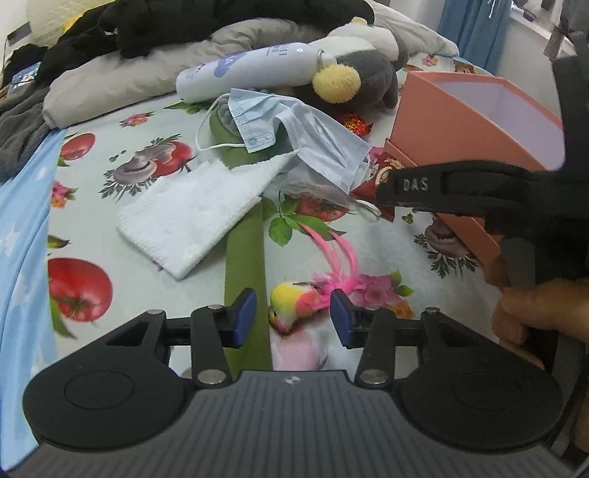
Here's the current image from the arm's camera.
So how far away from us is the surface at (314, 300) in this picture? Roughly is fine.
=> approximately 19 cm
Seen from the camera, which is farther off, the surface at (378, 18) or the surface at (311, 330)?
=> the surface at (378, 18)
I want to know how far the surface at (288, 413) is from the camera. Roughly is fine.
=> approximately 5 cm
How far is the surface at (314, 300) to the surface at (288, 413)? Roughly is fine.
=> approximately 15 cm
the depth at the surface at (342, 98)? Roughly is fine.
=> approximately 30 cm
I want to know how far the surface at (349, 42) is from the camera. Roughly is fine.
=> approximately 33 cm
distance from camera to the surface at (302, 56)? Roughly is fine.
=> approximately 29 cm
What's the straight distance from the surface at (302, 56) over to the surface at (342, 98)? Roughly is fine.
=> approximately 7 cm
